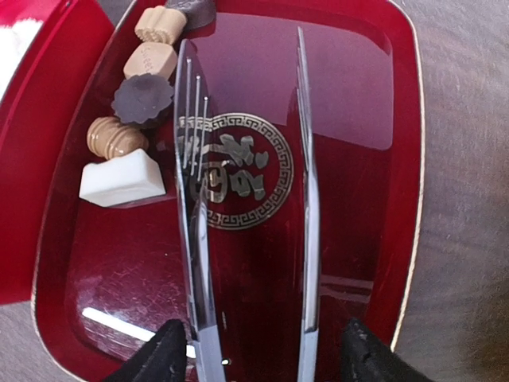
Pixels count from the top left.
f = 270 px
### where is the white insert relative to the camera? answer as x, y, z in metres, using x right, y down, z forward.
-0.053, -0.004, 0.102

